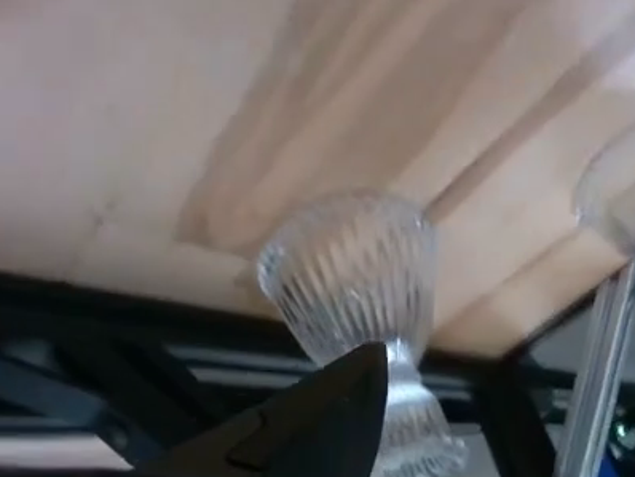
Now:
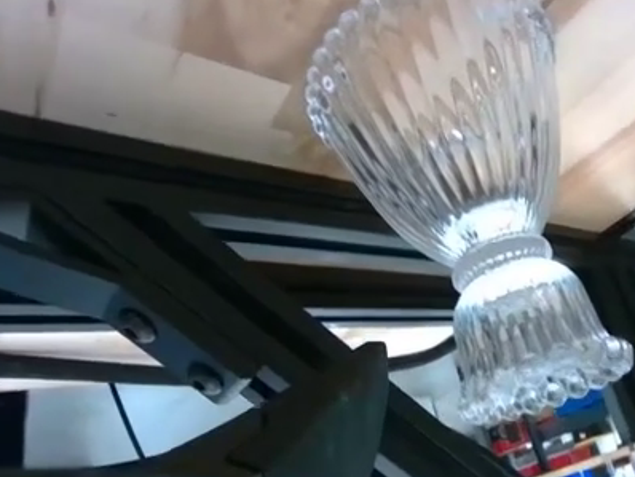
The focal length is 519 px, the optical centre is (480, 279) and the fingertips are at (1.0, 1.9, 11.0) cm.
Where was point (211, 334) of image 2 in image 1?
[171, 437]
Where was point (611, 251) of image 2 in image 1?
[510, 373]
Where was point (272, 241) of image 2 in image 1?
[221, 367]
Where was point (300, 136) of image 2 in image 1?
[252, 292]
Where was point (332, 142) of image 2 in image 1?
[272, 297]
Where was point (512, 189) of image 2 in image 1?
[392, 332]
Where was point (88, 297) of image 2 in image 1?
[83, 410]
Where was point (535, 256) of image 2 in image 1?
[403, 381]
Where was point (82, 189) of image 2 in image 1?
[90, 331]
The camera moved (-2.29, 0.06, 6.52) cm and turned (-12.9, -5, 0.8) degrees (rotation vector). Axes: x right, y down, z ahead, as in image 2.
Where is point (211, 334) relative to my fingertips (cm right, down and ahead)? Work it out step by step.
Match in image 1: (171, 437)
Lens distortion: small, but the parallax is too slight for a reliable depth
Estimated depth ≈ 12.7 cm
Right of the camera = (x − centre x) × depth / focal length = (211 − 480) × 12.7 / 519 = -6.6 cm
Down from the camera = (y − centre y) × depth / focal length = (334 − 279) × 12.7 / 519 = 1.3 cm
Offset = (right, down, depth) − fingertips = (-6.6, 1.3, 12.7) − (1.0, 1.9, 11.0) = (-7.6, -0.6, 1.7) cm
Between the fingers? no
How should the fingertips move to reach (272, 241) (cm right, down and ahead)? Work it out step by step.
Match in image 1: (221, 367)
Lens distortion: small, but the parallax is too slight for a reliable depth
Estimated depth ≈ 16.5 cm
Right of the camera = (x − centre x) × depth / focal length = (272 − 480) × 16.5 / 519 = -6.6 cm
Down from the camera = (y − centre y) × depth / focal length = (241 − 279) × 16.5 / 519 = -1.2 cm
Offset = (right, down, depth) − fingertips = (-6.6, -1.2, 16.5) − (1.0, 1.9, 11.0) = (-7.6, -3.1, 5.5) cm
Between the fingers? no
